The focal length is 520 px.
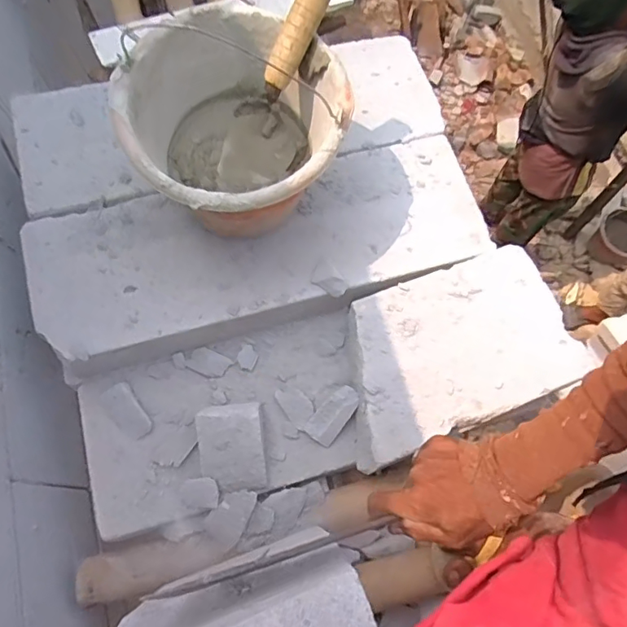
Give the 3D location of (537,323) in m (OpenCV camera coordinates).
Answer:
(0.285, 0.013, 0.660)

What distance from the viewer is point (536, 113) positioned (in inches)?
79.92

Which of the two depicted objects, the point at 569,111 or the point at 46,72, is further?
the point at 569,111

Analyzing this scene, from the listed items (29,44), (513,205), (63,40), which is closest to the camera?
(29,44)

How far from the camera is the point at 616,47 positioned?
161.0 cm

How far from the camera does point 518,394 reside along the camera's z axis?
621mm

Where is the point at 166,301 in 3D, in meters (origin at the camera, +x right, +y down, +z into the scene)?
(-0.184, -0.015, 0.664)

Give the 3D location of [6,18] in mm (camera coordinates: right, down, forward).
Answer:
(-588, -564, 1031)

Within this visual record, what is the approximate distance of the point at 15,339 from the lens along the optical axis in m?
0.718

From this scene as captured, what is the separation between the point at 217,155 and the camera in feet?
2.204

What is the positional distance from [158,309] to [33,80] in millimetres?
670

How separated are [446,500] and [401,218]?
412 millimetres

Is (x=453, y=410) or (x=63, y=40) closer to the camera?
(x=453, y=410)

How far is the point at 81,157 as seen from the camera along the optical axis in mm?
721

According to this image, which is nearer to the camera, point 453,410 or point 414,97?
point 453,410

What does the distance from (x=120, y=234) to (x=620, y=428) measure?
596mm

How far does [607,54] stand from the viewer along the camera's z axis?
1.620m

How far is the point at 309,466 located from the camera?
65.5cm

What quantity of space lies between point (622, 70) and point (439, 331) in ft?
4.821

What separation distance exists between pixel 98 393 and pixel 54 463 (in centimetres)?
13.4

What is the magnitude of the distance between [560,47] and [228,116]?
147.0 centimetres

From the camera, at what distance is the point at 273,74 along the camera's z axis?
596 millimetres

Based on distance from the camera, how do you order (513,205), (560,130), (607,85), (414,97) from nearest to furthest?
(414,97) < (607,85) < (560,130) < (513,205)
